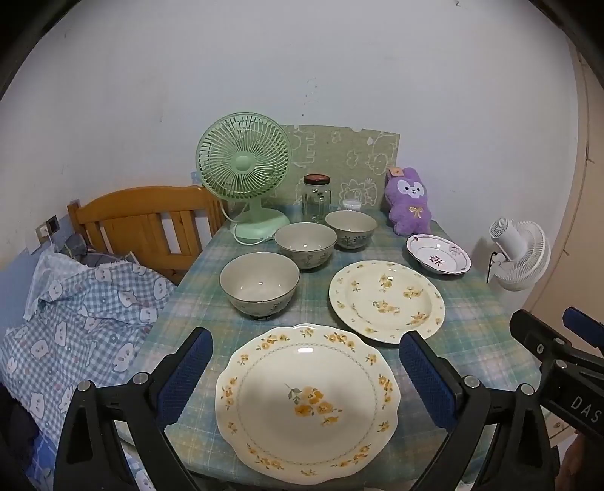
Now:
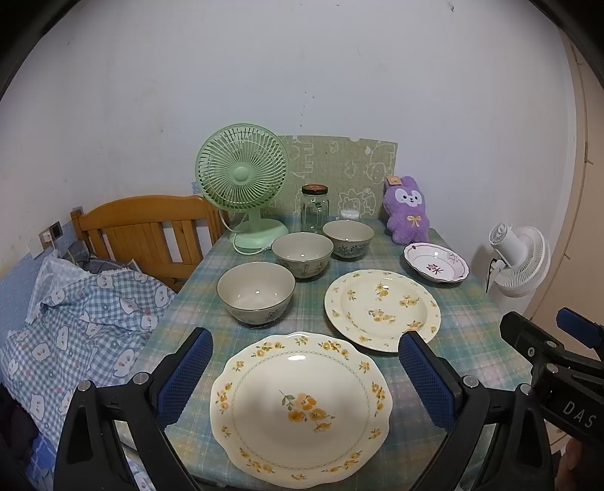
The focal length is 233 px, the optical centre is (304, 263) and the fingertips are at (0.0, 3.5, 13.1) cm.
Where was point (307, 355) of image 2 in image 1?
[313, 348]
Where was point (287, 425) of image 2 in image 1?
[294, 419]
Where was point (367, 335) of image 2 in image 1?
[373, 327]
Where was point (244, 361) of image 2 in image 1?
[248, 354]
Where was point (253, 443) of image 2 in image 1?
[260, 439]
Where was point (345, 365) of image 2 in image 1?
[352, 358]
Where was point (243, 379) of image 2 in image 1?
[248, 373]
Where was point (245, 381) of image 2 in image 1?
[251, 375]
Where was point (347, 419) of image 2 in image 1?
[355, 412]
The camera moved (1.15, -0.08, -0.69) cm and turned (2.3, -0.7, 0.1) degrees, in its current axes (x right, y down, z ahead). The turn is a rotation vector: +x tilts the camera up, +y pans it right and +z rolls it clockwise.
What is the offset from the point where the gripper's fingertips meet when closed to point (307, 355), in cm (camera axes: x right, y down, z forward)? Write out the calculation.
Same point in image 1: (313, 348)
Lens distortion: small
Corrected for the turn = (313, 348) rotated by (-2.3, 0.7, -0.1) degrees = (316, 359)
Disparity in x = 316 - 307 = 9 px, too small to triangulate
Estimated depth ~ 30.7 cm
Right of the camera ~ 0.5 cm
Down from the camera ~ 12.9 cm
Offset = (right, down, depth) - fingertips = (0.5, 12.9, 30.7) - (0.0, 3.5, 13.1) = (0.5, 9.4, 17.6) cm
Between the fingers? no
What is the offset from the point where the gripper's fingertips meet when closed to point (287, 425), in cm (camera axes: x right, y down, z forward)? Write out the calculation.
Same point in image 1: (294, 419)
Lens distortion: too large to triangulate
Estimated depth ~ 22.5 cm
Right of the camera ~ -2.0 cm
Down from the camera ~ 19.1 cm
Offset = (right, down, depth) - fingertips = (-2.0, 19.1, 22.5) - (0.0, 3.5, 13.1) = (-2.0, 15.6, 9.4) cm
Between the fingers? no
